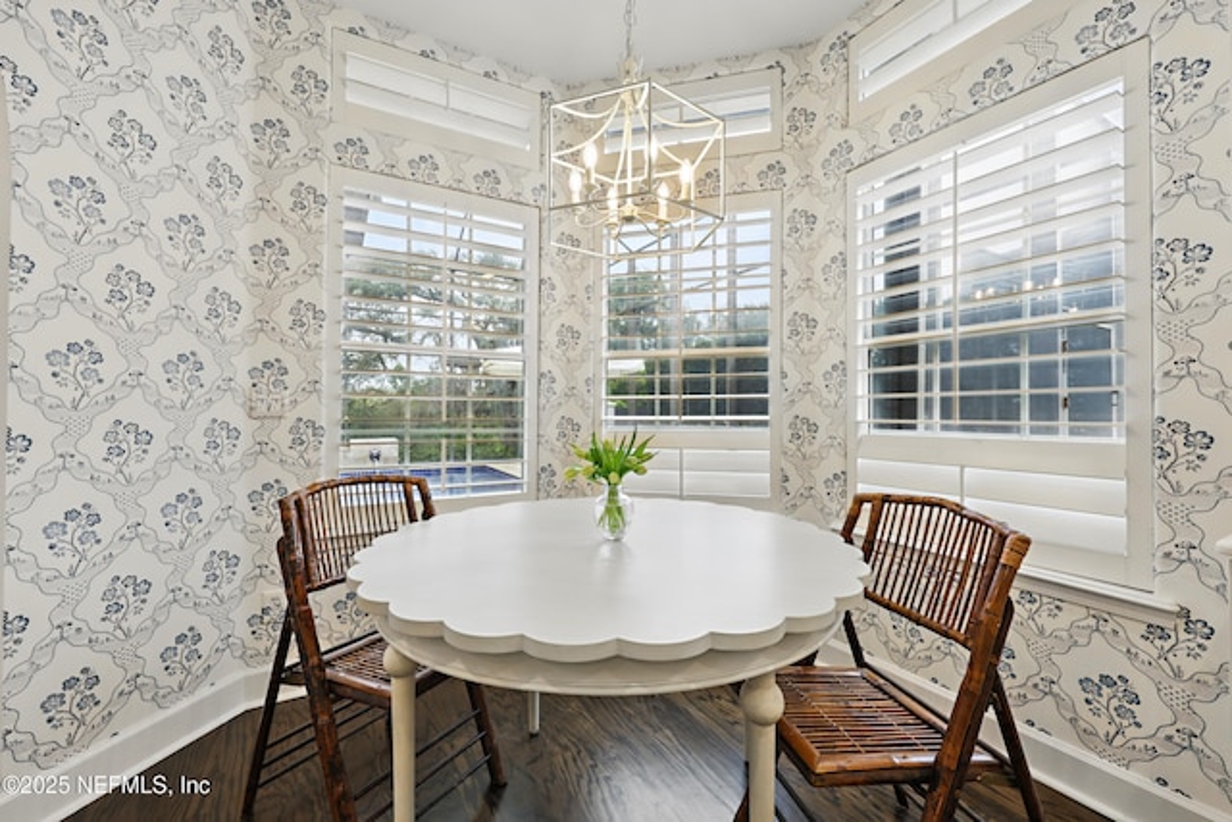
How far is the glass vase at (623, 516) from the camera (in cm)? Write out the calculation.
Opposite edges: (616, 486), (616, 540)
Real span ≈ 15.2 cm
Span in pixels = 540 - 486 = 54 px
Focal length ≈ 580 px
Distance from the camera = focal length · real span / span in pixels = 580 · 15.2 / 54 = 163.3 cm
